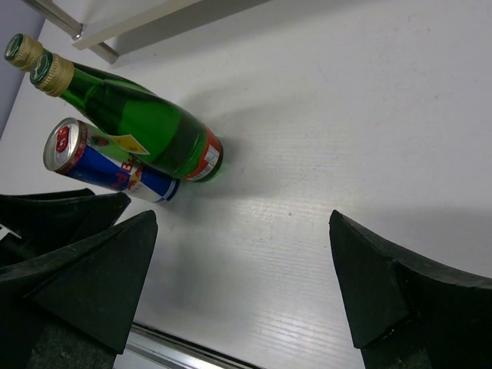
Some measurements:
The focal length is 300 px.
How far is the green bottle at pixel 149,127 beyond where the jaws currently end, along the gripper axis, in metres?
about 0.12 metres

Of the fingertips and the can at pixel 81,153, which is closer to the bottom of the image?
the fingertips

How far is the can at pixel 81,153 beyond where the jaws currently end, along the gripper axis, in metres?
about 0.10 metres

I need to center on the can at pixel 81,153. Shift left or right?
left

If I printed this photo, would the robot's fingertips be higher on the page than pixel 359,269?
yes

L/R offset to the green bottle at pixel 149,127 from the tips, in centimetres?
8 centimetres to the left

